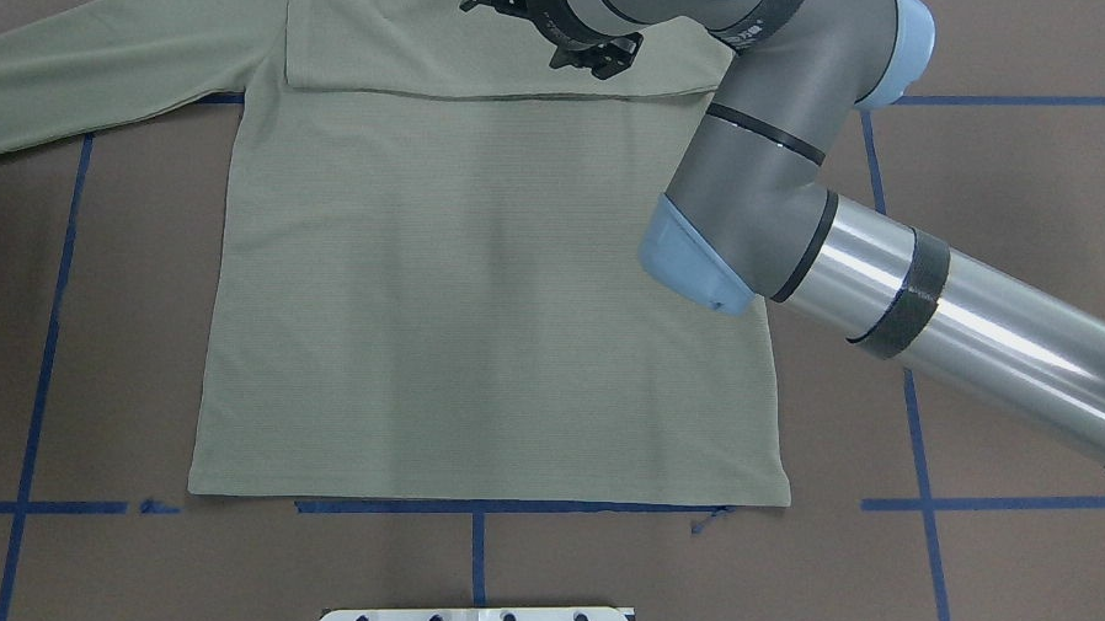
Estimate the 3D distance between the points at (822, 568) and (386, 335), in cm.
43.4
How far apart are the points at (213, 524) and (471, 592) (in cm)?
23.2
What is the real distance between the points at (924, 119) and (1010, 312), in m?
0.47
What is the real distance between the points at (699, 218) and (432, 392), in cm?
37.9
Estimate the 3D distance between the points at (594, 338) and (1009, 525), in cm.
39.7
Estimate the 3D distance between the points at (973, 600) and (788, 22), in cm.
56.6
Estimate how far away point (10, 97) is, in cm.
89.2
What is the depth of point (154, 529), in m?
0.74
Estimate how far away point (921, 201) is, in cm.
86.2
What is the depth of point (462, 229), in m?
0.84
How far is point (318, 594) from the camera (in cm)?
73.1
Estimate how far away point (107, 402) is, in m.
0.79
